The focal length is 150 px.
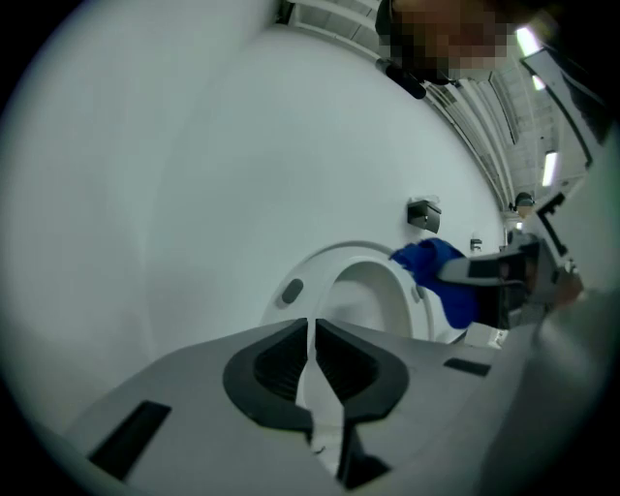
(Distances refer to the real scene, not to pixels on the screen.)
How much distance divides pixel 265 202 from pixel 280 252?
6.59 inches

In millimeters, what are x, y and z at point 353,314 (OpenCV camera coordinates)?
(75, 119, 241)

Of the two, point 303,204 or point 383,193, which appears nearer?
point 303,204

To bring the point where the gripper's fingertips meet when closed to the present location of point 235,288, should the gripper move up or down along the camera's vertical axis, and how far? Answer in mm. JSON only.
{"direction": "down", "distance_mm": 74}

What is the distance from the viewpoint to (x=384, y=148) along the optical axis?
61.6 centimetres

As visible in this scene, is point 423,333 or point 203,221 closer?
point 423,333

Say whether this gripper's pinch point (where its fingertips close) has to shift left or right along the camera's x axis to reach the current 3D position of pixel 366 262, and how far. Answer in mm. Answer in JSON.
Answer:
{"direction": "right", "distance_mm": 91}

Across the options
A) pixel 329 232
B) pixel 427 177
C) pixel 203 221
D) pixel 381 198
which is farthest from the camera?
pixel 427 177

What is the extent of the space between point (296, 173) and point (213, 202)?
29.4cm

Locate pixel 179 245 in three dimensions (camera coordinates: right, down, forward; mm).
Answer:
(-407, -6, 366)

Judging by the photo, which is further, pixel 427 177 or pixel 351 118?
pixel 427 177

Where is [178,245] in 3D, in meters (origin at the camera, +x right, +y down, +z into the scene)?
(-0.411, -0.006, 0.365)

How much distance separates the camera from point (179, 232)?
0.365 m

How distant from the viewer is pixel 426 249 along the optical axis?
166 mm

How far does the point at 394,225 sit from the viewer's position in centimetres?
62.0

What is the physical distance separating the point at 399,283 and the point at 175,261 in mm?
605

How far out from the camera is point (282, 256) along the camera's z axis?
0.466 metres

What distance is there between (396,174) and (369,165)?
181mm

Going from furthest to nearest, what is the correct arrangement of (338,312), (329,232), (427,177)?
(427,177)
(329,232)
(338,312)

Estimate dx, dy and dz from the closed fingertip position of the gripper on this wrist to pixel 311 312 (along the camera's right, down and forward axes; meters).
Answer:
(-0.007, 0.045, 0.099)

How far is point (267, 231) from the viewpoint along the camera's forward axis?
1.485 ft

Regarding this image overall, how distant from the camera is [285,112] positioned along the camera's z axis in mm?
463

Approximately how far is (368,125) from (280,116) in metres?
0.450

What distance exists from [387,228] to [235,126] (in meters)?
0.733

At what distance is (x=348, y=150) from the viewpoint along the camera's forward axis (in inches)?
21.57

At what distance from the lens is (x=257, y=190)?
441mm

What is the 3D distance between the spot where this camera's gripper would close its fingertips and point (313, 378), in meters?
0.181
